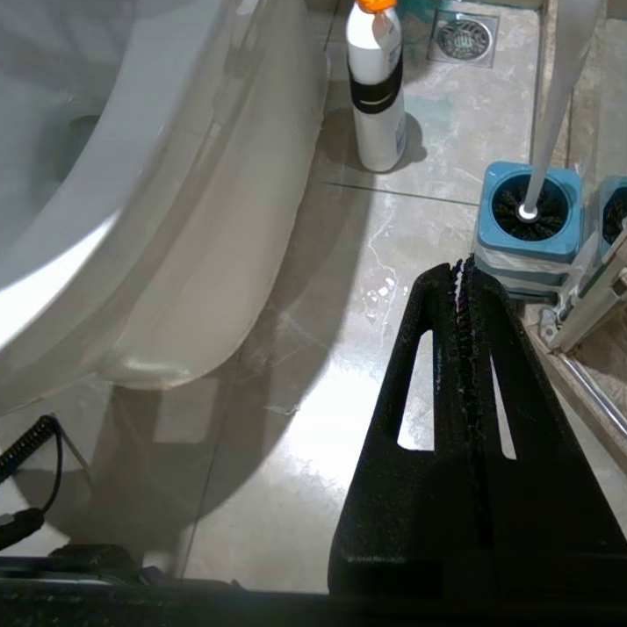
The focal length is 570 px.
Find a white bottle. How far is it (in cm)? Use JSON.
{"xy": [371, 24], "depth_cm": 56.4}
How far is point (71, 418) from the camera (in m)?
0.681
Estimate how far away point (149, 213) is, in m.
0.372
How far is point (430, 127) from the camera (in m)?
0.807
